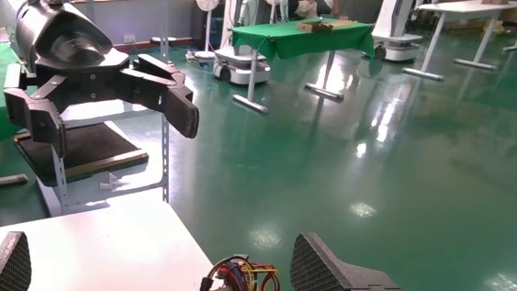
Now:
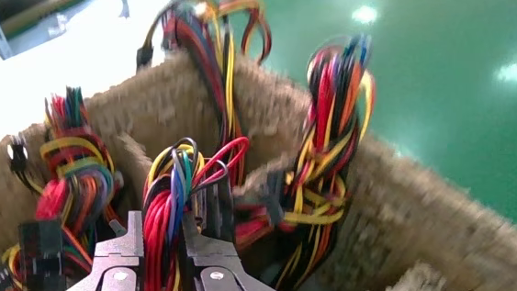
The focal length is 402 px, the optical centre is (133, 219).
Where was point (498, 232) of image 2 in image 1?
out of view
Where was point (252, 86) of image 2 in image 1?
out of view
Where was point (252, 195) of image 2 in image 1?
out of view
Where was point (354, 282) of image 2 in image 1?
out of view
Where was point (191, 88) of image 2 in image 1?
out of view
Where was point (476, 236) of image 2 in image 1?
out of view
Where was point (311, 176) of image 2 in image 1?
out of view
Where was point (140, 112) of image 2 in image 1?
out of view
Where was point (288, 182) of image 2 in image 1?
out of view
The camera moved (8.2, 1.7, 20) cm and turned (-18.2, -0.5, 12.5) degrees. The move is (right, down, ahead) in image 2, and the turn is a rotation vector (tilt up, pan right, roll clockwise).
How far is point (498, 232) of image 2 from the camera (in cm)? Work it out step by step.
Same point in image 1: out of view, so can't triangulate
Estimated depth ≈ 15.4 cm
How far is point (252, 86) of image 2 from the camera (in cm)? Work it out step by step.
Same point in image 1: out of view, so can't triangulate
Estimated depth ≈ 25.0 cm
